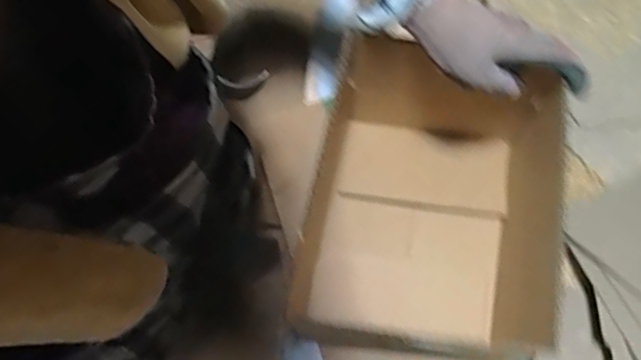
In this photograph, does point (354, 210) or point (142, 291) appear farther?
point (354, 210)

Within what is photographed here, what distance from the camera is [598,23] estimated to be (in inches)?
24.54

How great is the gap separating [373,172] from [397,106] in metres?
0.076

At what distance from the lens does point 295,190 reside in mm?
625

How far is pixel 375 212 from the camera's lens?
1.974ft

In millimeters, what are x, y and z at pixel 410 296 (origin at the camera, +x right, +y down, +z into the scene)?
(91, 118, 563)

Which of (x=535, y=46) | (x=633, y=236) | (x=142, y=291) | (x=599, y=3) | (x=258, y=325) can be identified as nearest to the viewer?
(x=142, y=291)

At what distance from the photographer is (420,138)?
633mm

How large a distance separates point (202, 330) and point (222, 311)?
0.116 feet

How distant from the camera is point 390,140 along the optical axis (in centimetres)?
62.6

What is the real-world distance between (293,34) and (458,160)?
0.939 ft

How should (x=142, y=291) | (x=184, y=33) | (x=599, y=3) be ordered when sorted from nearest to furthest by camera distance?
(x=142, y=291)
(x=184, y=33)
(x=599, y=3)

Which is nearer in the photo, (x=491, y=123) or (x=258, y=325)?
(x=491, y=123)

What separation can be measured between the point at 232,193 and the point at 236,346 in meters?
0.215

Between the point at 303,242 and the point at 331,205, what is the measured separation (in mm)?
49

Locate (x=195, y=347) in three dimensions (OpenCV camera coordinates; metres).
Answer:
(-0.158, 0.213, 0.718)

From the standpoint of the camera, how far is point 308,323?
0.585 metres

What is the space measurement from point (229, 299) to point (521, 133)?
41.3 cm

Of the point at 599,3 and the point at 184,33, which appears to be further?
the point at 599,3

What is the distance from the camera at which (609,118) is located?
2.028 ft

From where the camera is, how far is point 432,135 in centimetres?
63.6

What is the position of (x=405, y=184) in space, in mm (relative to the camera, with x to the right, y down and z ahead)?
(93, 5, 610)

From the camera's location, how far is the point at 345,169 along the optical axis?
61.4 centimetres
